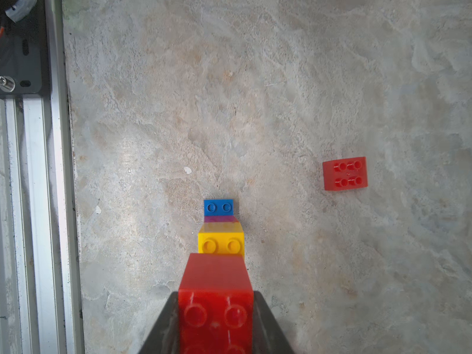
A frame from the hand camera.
Checking: how far is the yellow brick @ (221, 243) from the loose red brick @ (345, 173)? Roughly is fine. Use a full sentence.
Answer: In the real scene, the yellow brick @ (221, 243) and the loose red brick @ (345, 173) are separated by 0.18 m, point to point.
Please report the distance between the lens and the yellow brick @ (221, 243). Roughly is fine. Use a full sentence.
Answer: From the viewpoint of this photo, the yellow brick @ (221, 243) is 0.13 m away.
Hey, how wide's the loose red brick @ (345, 173)? Roughly is fine. Use a full sentence.
Answer: Measured across, the loose red brick @ (345, 173) comes to 0.03 m.
From where this photo was taken, how far away is the loose red brick @ (345, 173)? Roughly is fine. Use a full sentence.
Answer: Along the camera's viewing axis, the loose red brick @ (345, 173) is 0.22 m out.
